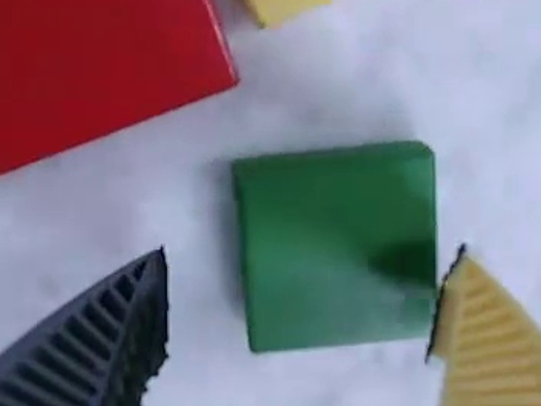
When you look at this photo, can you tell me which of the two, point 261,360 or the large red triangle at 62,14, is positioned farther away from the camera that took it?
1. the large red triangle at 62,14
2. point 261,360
2
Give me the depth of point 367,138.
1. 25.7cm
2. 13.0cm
2
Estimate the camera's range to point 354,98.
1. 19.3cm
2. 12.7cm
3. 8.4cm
2
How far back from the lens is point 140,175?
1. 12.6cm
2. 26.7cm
1
